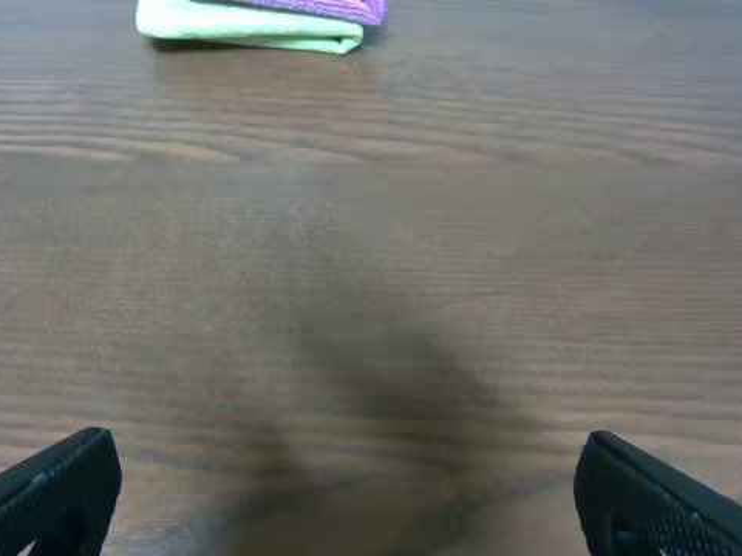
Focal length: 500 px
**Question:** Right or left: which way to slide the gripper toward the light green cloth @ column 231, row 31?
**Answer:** The side of the gripper that the light green cloth @ column 231, row 31 is on is the left.

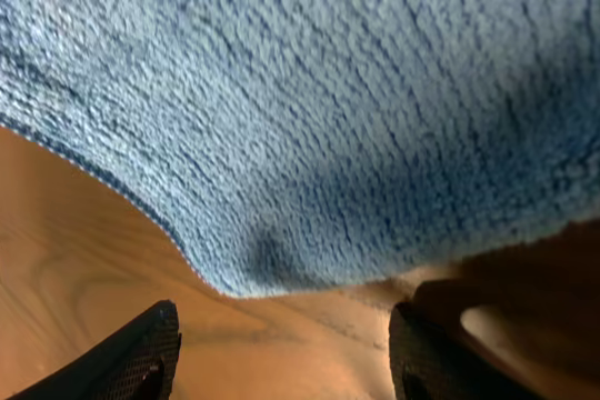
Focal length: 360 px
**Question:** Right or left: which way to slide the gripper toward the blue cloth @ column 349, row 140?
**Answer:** The side of the gripper that the blue cloth @ column 349, row 140 is on is the right.

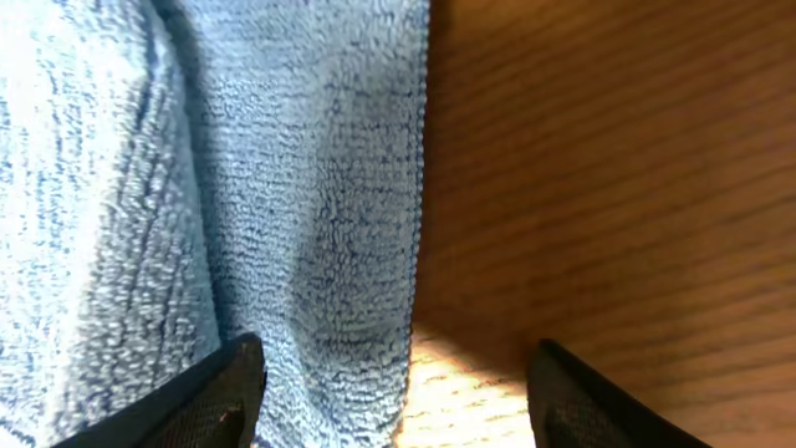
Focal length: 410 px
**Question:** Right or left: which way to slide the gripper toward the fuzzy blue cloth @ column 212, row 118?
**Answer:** The side of the gripper that the fuzzy blue cloth @ column 212, row 118 is on is the left.

